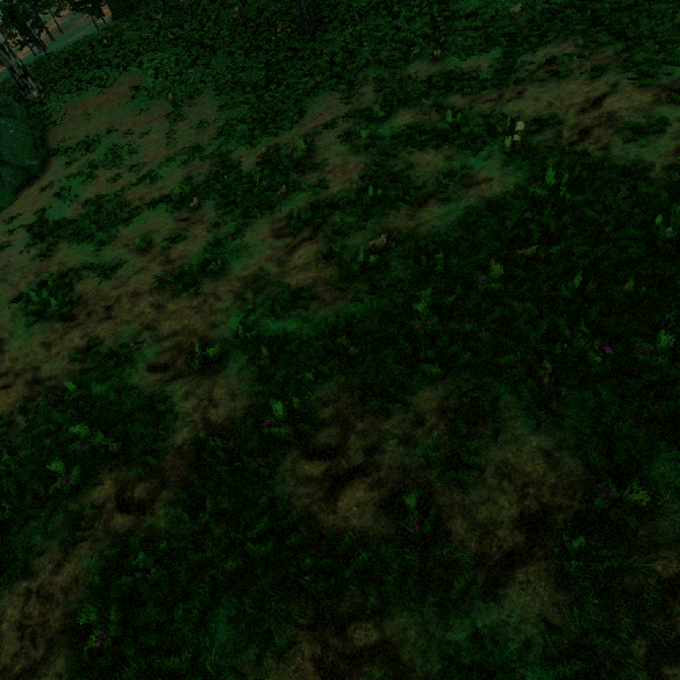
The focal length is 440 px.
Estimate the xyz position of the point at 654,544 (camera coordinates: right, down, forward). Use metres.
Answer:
(3.10, 2.04, 4.34)

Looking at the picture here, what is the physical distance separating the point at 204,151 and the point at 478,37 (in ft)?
33.3

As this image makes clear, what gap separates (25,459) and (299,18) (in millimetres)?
19117

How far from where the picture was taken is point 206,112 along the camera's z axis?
59.7ft

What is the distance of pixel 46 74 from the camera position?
23.8 meters

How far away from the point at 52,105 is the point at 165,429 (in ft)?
73.5

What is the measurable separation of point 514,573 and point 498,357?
2.89m

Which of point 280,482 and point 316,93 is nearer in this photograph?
point 280,482

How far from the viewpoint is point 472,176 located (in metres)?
9.93

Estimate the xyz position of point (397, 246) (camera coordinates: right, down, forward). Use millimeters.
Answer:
(1127, -1829, 8930)

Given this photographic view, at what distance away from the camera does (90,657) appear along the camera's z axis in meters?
4.76

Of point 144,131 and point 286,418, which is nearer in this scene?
point 286,418

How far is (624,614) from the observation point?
13.1 ft

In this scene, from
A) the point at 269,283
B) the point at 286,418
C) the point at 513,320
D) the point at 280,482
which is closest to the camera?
the point at 280,482

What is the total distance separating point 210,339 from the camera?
8.64 m

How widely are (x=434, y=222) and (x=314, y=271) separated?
2.65 meters

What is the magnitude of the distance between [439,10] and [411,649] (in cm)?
1968

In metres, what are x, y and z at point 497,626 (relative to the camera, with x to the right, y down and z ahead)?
(1.53, 2.81, 4.16)

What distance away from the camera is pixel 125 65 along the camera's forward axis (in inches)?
830

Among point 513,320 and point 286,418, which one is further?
point 513,320

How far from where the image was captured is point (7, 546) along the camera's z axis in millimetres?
6329

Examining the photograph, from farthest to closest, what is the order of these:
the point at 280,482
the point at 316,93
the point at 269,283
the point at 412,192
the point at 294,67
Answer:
the point at 294,67 > the point at 316,93 > the point at 412,192 > the point at 269,283 > the point at 280,482

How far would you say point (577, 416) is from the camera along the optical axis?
5494 millimetres
